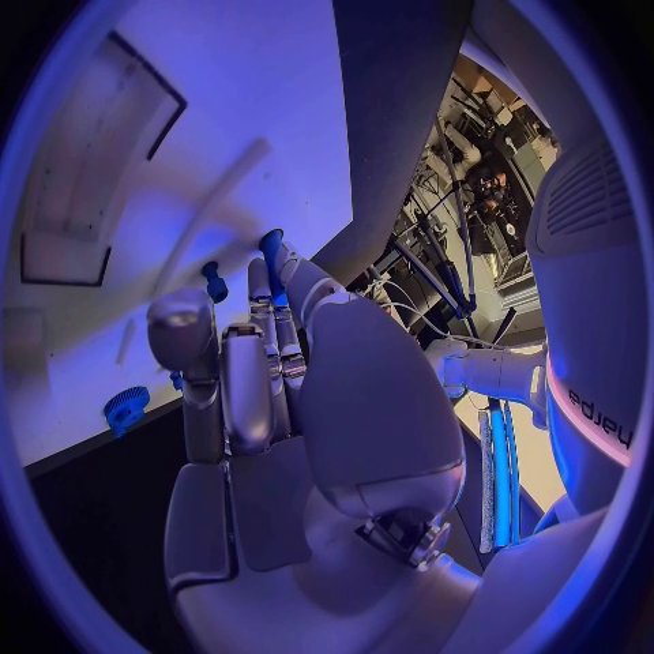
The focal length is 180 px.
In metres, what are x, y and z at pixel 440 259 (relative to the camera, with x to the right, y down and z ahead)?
(0.445, -0.199, 0.583)

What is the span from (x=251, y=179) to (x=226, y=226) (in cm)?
2.8

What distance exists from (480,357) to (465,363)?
40 mm

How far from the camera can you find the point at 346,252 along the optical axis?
327mm

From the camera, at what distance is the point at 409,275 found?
1.43 metres

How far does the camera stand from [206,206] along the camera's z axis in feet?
0.26

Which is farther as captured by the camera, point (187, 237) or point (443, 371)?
point (443, 371)

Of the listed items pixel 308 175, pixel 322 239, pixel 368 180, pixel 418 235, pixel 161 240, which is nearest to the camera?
pixel 161 240

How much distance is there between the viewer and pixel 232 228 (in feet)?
0.33

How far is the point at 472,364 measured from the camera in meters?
0.34

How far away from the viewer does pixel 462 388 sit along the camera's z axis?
1.187 feet

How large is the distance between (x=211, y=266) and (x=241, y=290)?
63 millimetres

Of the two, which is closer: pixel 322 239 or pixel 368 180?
pixel 368 180

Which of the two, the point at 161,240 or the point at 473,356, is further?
the point at 473,356

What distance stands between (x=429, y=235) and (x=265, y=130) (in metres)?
0.71

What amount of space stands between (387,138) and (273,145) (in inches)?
4.57

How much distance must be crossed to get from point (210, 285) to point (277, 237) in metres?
0.06

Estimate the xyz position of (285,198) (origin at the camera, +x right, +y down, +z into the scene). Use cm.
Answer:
(-2.5, -7.2, 11.6)

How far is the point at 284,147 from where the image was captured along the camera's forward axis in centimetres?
8.3

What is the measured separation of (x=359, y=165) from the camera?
0.14 metres

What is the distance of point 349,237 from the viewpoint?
27.5 centimetres

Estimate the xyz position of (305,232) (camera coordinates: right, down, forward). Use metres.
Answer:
(-0.016, -0.075, 0.173)

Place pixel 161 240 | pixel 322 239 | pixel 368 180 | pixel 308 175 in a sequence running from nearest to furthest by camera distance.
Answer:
pixel 161 240 < pixel 308 175 < pixel 368 180 < pixel 322 239
